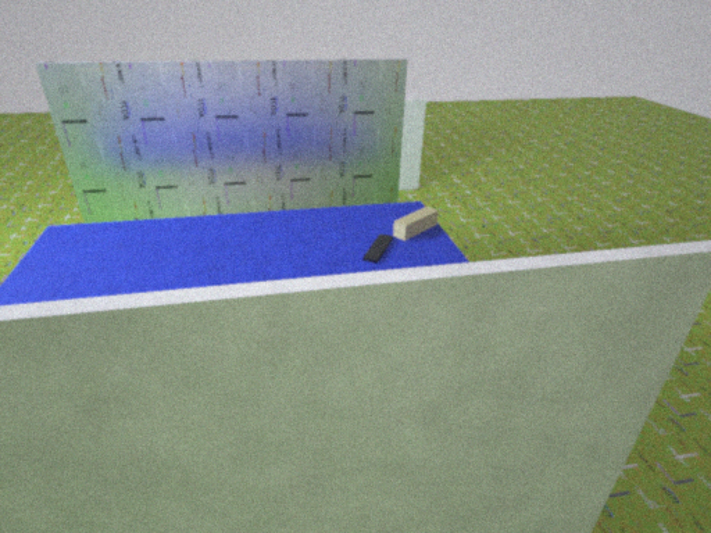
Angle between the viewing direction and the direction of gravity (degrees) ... 59 deg
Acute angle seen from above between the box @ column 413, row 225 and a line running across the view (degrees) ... 45 deg
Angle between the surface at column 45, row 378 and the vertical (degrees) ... 0 deg
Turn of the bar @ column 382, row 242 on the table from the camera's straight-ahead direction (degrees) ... 19 deg
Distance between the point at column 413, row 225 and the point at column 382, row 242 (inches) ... 4 in
